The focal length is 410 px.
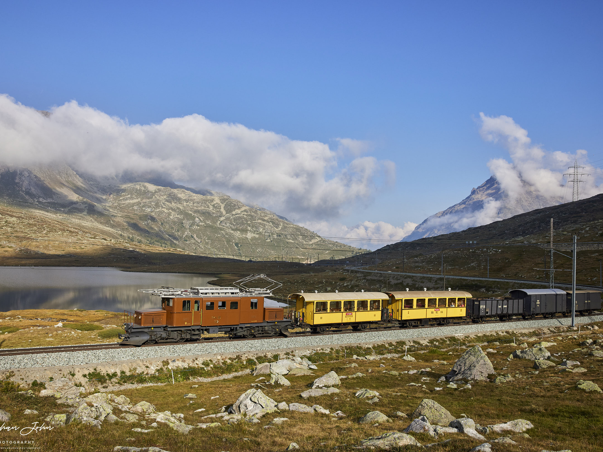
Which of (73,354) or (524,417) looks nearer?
(524,417)

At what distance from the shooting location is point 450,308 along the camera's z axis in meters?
53.7

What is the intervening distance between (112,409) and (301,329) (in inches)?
1084

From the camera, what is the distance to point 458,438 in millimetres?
16828

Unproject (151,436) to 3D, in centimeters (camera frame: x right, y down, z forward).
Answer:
(-652, 920, 1758)

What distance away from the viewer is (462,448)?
1527 cm

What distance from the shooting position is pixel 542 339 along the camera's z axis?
46.8 meters

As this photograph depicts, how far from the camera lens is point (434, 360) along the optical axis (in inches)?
1576

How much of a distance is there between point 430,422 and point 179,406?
15190 millimetres

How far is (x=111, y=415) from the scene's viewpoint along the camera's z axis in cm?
2057

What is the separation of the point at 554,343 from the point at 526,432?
3016 cm

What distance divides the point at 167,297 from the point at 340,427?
23.7 m

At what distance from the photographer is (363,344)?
143 feet

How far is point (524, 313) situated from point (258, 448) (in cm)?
5465

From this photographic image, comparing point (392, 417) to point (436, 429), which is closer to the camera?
point (436, 429)

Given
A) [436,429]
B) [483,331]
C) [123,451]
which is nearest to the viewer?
[123,451]

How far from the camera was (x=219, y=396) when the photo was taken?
89.7 ft

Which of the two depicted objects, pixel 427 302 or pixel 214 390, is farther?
pixel 427 302

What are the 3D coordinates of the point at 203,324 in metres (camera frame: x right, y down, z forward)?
(-9.47, 9.53, 38.90)

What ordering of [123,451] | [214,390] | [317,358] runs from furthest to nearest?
[317,358] → [214,390] → [123,451]

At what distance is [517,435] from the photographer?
1758 centimetres

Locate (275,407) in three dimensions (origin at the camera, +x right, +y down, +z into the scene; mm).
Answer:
(-1500, 10365, 23114)

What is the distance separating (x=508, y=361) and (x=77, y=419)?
33.4m
